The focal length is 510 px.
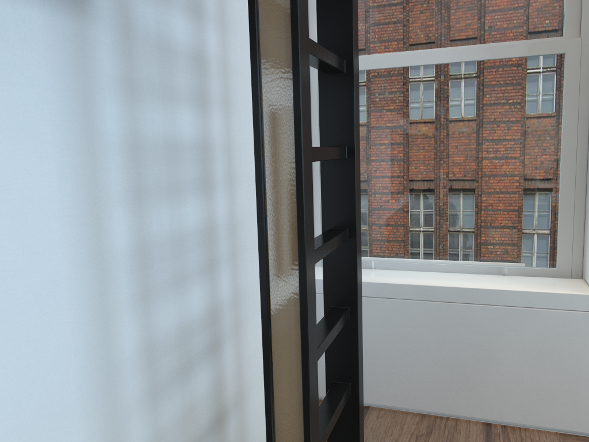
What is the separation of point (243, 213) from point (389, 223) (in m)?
1.07

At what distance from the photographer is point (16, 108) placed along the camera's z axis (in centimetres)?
106

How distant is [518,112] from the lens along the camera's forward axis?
8.45ft

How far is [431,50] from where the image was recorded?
2700 millimetres

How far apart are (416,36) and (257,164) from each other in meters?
1.91

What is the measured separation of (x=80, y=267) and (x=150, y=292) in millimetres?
305

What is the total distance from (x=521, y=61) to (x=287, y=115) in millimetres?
1880

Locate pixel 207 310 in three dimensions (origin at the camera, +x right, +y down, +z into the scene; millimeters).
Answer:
(-311, 322, 1834)

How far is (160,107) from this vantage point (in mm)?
1538

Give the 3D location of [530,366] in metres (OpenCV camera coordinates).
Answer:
(1.11, 0.69, 2.41)

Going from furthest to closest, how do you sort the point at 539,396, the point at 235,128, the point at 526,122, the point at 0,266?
1. the point at 526,122
2. the point at 539,396
3. the point at 235,128
4. the point at 0,266

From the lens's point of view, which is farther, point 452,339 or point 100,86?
point 452,339

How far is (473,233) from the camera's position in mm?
2729

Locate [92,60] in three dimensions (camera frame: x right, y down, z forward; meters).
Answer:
(-0.50, -0.40, 1.27)

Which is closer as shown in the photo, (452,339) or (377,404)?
(452,339)

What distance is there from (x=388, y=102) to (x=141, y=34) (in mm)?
1640

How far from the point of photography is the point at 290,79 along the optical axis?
114 centimetres

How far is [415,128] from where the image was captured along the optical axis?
108 inches

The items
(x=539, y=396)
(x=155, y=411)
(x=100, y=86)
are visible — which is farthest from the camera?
(x=539, y=396)

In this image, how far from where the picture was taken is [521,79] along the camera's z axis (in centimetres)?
255

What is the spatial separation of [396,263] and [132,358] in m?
1.79

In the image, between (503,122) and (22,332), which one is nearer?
(22,332)

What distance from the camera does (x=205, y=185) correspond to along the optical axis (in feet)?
5.92
